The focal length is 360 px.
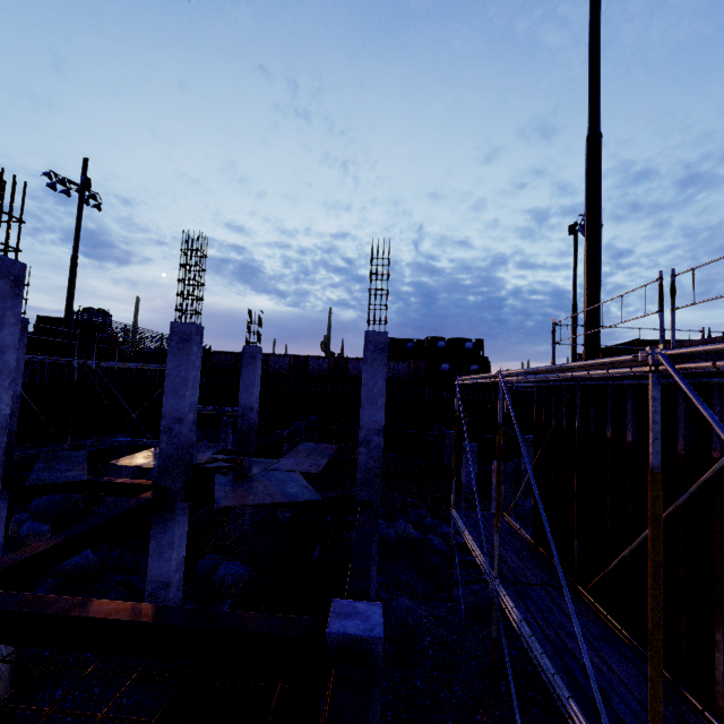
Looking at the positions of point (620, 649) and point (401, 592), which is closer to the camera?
point (620, 649)

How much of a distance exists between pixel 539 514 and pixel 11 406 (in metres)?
14.1

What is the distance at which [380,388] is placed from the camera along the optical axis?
894 cm

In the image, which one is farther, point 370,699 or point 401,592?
point 401,592

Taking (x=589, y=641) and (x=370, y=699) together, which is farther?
(x=589, y=641)

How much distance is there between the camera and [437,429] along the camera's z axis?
93.2 feet

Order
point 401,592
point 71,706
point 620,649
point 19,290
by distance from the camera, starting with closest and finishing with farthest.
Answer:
point 19,290
point 620,649
point 71,706
point 401,592

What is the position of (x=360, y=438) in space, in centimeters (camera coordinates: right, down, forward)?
(-4, 187, 888)

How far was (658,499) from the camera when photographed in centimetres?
305

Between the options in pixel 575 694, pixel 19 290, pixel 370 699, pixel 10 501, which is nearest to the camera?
pixel 370 699

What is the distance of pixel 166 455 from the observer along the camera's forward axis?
906cm

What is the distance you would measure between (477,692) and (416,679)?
1423 millimetres

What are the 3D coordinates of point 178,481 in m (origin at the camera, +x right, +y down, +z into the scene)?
(-4.57, 2.97, 9.01)

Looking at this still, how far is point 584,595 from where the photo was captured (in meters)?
6.59

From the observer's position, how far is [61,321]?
2298 cm

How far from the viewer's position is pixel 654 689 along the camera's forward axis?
2.96 metres

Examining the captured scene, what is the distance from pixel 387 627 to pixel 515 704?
442 cm

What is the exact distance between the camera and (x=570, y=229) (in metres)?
24.8

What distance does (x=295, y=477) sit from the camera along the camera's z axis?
1044 centimetres

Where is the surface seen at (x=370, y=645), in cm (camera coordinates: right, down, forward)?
(9, 296, 378)

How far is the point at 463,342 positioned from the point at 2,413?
122ft

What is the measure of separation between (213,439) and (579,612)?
30434mm

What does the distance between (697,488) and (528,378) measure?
92.5 inches
